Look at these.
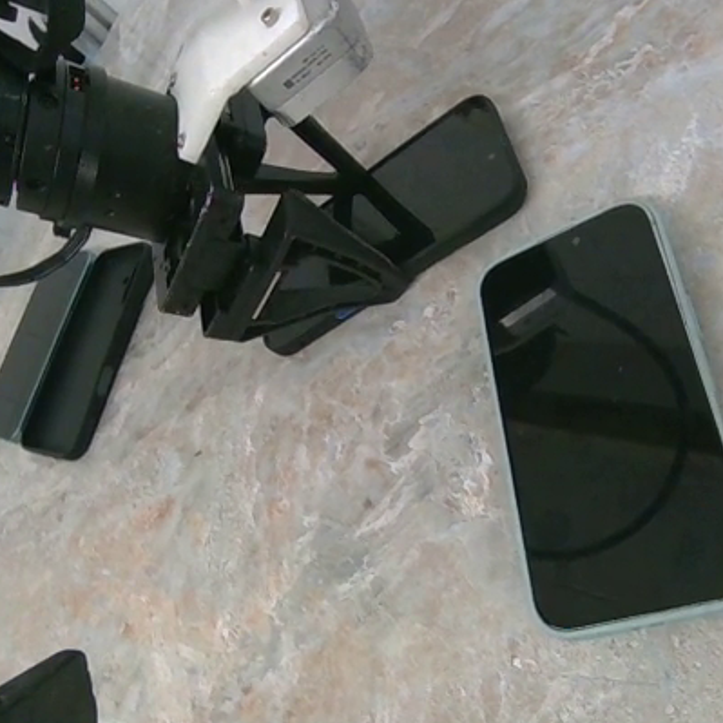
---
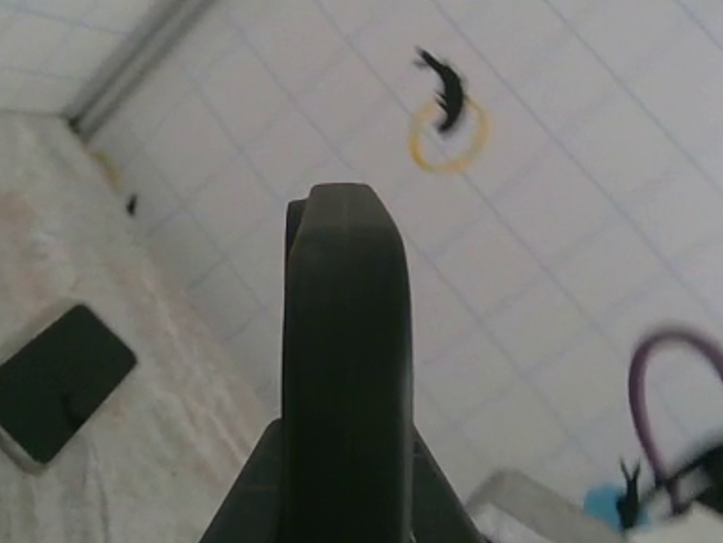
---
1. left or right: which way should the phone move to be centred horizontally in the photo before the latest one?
Left.
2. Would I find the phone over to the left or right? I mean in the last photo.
Left.
